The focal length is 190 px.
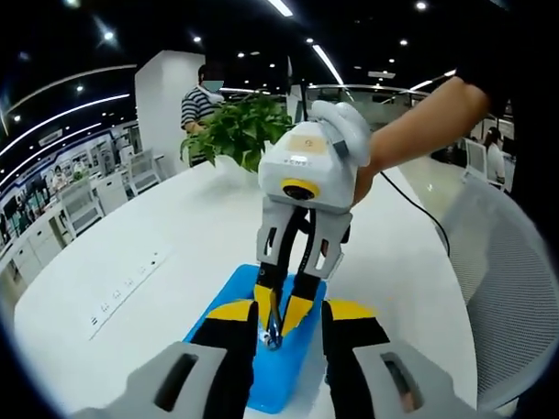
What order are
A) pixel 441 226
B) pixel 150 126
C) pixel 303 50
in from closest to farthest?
pixel 441 226 < pixel 150 126 < pixel 303 50

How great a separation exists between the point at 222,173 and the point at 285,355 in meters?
0.85

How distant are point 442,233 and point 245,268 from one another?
42.7 centimetres

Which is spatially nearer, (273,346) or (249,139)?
(273,346)

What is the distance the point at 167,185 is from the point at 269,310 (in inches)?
36.66

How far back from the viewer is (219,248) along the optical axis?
1.259 feet

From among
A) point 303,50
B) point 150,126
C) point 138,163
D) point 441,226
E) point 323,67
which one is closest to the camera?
point 441,226

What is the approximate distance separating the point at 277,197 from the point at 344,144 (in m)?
0.07

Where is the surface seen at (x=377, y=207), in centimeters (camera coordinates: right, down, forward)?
(25.8, -0.6, 46.6)

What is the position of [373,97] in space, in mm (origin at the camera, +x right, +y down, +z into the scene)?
(2678, -3296, 4498)

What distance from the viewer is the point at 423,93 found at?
3.81 meters

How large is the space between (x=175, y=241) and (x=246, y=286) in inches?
10.33

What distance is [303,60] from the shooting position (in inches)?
143.88

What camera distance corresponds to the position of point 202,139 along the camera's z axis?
570 mm

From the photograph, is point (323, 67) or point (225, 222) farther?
point (323, 67)

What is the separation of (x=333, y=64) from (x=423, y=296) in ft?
17.77

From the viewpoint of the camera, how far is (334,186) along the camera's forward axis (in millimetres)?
119

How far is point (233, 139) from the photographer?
568 mm

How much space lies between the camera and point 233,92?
14.038 feet

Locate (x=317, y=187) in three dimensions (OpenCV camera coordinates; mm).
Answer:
(24, -14, 122)

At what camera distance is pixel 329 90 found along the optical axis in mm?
4835

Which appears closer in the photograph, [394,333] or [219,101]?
[394,333]

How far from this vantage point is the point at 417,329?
0.555 ft
